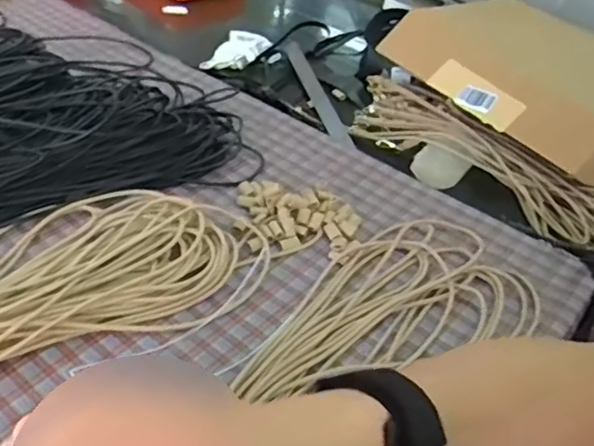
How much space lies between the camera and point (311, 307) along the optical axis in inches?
22.61

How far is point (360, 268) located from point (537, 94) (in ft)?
1.680

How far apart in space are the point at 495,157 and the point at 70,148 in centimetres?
52.1

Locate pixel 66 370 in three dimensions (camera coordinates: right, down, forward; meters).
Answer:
(-0.187, 0.119, 0.508)

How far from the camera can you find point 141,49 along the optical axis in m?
0.966

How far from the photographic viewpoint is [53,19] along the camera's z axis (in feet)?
3.421

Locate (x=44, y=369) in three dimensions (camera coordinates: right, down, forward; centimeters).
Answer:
(-20.4, 11.8, 50.6)

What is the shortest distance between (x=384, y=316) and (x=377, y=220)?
14.6 cm

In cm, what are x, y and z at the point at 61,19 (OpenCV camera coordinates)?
(-39.3, -34.1, 104.7)

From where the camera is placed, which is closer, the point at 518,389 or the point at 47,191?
the point at 518,389

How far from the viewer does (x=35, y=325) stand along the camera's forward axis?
516mm

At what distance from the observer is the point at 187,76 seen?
0.908 metres

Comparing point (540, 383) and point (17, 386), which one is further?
point (17, 386)

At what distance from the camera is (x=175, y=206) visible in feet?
2.112

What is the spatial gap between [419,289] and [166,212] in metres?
0.265

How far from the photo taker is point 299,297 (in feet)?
1.924

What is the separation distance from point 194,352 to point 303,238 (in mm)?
178

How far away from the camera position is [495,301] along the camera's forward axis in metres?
0.599

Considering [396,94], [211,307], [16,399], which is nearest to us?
[16,399]

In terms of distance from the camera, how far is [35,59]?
33.40 inches

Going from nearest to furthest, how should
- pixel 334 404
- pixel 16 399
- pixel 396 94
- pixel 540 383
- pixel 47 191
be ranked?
pixel 334 404, pixel 540 383, pixel 16 399, pixel 47 191, pixel 396 94

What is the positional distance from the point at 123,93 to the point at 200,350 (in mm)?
403
